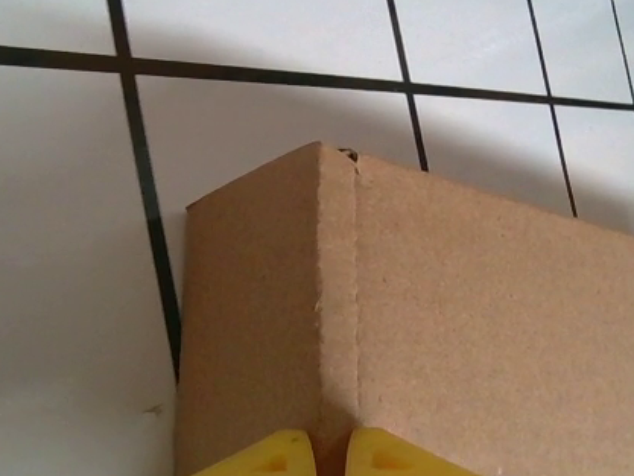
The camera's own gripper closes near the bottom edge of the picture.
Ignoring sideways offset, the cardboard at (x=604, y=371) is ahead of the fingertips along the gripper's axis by 4 centimetres.
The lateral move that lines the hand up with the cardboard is 7 centimetres to the right.
